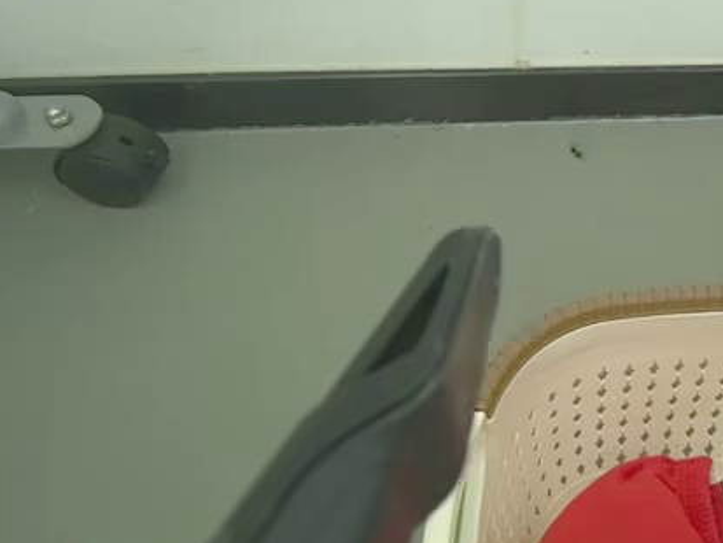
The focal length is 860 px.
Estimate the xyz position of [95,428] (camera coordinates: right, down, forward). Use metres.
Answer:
(-0.138, 0.085, 0.541)

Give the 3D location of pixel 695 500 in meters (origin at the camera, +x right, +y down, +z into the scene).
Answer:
(0.161, 0.116, 0.399)

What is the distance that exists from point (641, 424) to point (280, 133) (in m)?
0.348

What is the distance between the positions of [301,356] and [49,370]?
14.0 centimetres

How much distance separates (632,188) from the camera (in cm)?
57.1

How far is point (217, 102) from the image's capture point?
638mm

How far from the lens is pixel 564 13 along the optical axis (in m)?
0.548

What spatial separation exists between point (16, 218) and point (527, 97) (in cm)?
34.0

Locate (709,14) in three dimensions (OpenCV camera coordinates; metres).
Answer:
(0.230, -0.177, 0.533)

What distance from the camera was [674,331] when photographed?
1.194 ft

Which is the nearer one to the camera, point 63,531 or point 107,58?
point 63,531

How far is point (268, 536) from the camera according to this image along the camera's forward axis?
0.240ft

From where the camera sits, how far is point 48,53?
2.054 ft

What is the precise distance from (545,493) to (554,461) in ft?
0.064

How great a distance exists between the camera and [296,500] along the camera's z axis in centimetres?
7.6

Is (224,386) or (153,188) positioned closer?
(224,386)

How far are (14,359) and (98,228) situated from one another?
96 mm

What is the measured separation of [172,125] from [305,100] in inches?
3.69

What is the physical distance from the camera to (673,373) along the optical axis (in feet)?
1.274

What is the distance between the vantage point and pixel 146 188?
0.620 m
